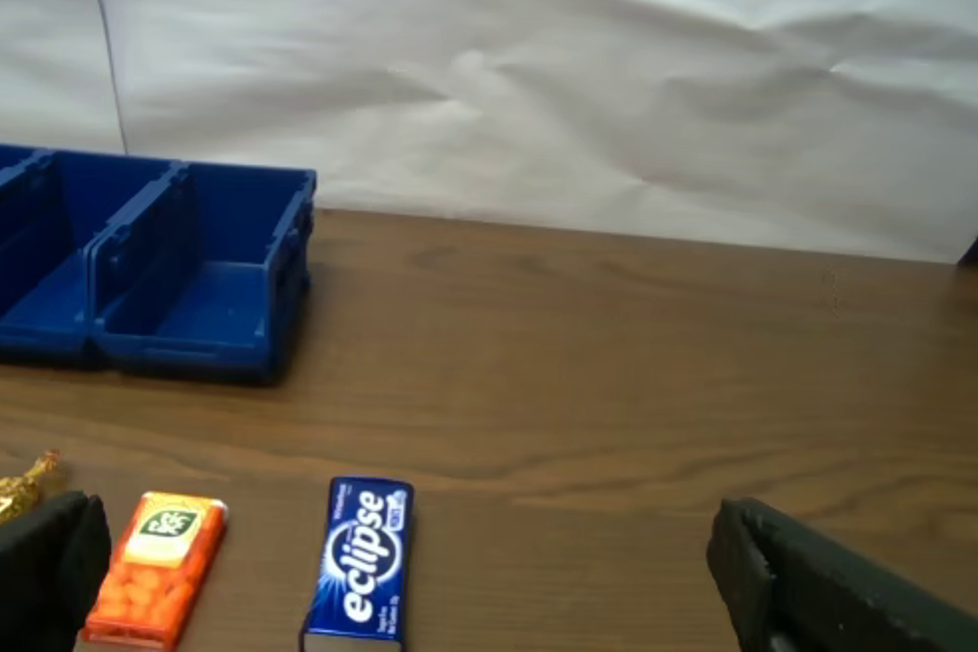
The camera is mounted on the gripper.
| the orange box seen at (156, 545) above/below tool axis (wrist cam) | down 14 centimetres |
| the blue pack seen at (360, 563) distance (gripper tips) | 18 centimetres |
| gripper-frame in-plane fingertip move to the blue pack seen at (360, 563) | left 2 centimetres, down 14 centimetres |
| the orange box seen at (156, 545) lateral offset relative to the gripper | left 11 centimetres |
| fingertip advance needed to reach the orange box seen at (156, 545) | 11 centimetres |
